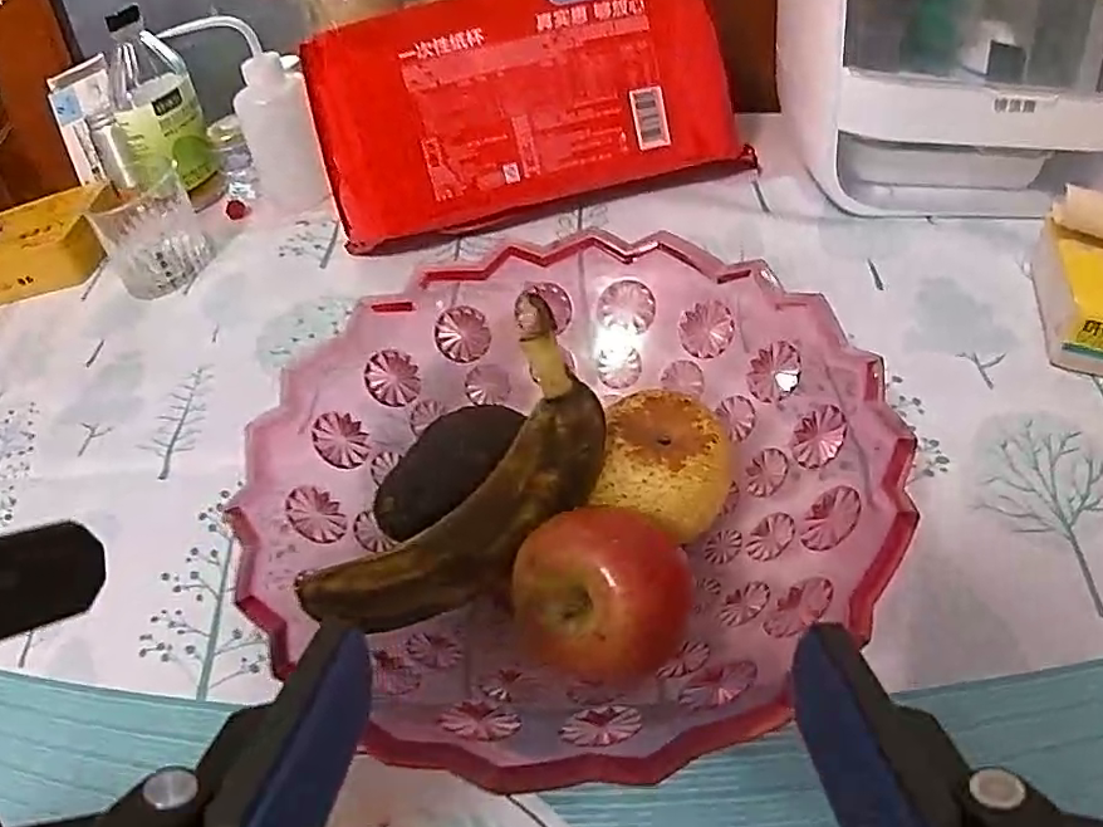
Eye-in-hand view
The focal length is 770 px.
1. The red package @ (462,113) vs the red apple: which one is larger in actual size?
The red package.
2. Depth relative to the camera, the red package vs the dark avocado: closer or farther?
Farther.
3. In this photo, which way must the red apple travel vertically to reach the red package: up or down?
Up.
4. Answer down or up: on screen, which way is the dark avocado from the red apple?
Up.
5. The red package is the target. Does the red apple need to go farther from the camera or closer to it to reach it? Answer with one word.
Farther.
